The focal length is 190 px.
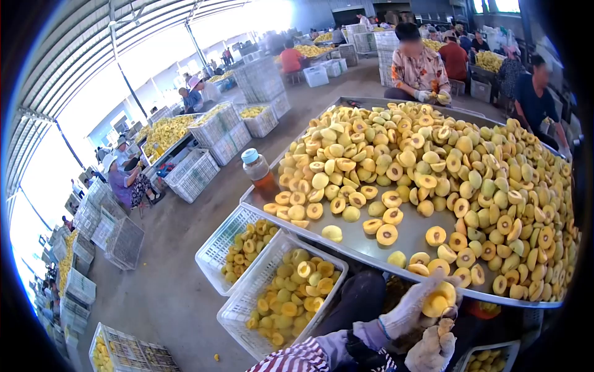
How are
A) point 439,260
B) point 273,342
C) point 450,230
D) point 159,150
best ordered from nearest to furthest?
point 439,260, point 450,230, point 273,342, point 159,150

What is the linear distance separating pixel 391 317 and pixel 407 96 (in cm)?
136.5

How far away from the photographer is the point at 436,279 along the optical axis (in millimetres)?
225

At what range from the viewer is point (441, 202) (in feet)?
1.81

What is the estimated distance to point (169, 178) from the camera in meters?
1.79

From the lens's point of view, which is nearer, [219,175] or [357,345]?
[357,345]

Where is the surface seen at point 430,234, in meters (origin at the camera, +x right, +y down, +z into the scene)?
(0.435, 0.168, 0.488)

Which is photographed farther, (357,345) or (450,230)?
(450,230)

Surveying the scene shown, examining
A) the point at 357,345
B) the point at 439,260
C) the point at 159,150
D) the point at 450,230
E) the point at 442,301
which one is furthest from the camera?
the point at 159,150

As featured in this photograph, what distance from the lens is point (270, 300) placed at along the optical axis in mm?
769

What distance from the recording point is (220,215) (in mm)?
1628

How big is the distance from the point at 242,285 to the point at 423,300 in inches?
28.34

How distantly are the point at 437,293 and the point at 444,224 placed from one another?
488mm

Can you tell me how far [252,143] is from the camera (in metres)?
2.18

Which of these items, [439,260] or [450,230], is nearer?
[439,260]

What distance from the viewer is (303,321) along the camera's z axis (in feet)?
2.20

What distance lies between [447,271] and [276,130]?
236.1 cm

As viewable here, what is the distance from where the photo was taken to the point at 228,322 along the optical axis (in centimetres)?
65.3

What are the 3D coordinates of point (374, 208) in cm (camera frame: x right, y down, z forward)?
(28.1, 9.3, 64.1)

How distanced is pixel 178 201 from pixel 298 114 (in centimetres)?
187.8

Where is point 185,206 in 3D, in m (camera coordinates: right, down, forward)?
(-1.242, 0.264, 1.875)

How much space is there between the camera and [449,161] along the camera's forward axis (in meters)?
0.54

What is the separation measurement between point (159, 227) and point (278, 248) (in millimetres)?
1588
